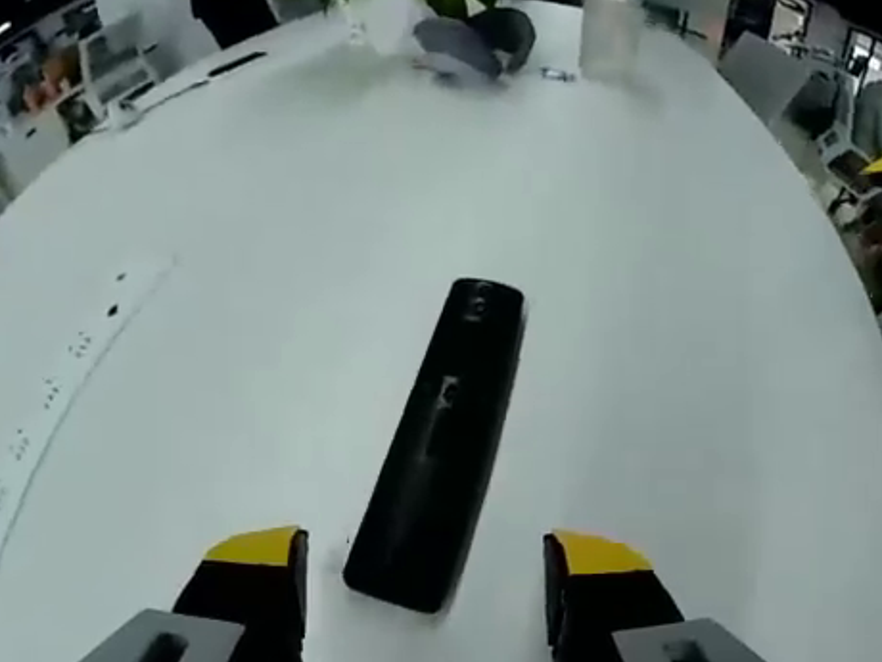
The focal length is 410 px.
In the real world, how wide is the long black remote control? Roughly is fine. Reply in plain English.
Answer:
A grasp on the long black remote control requires a jaw opening of about 41 mm.
Depth of the white table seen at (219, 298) from the viewer? Roughly is fine. Reply in plain English.
Answer:
Seen from the camera, the white table lies at a depth of 223 mm.
Which is more close to camera, the pale cup or the long black remote control? Reply in plain English.
Answer:
The nearer to the camera, of the pale cup and the long black remote control, is the long black remote control.
